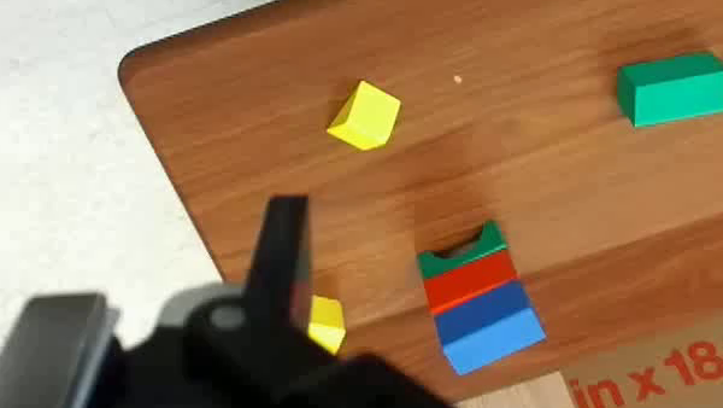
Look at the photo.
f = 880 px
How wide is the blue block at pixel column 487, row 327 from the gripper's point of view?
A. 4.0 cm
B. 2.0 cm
A. 4.0 cm
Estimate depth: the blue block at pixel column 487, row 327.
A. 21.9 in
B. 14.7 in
A. 21.9 in
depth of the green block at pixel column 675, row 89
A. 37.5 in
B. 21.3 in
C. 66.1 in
B. 21.3 in
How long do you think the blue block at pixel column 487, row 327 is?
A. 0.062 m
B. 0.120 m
A. 0.062 m
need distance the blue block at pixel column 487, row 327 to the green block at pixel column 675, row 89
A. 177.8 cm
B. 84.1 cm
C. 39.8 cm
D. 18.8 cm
D. 18.8 cm
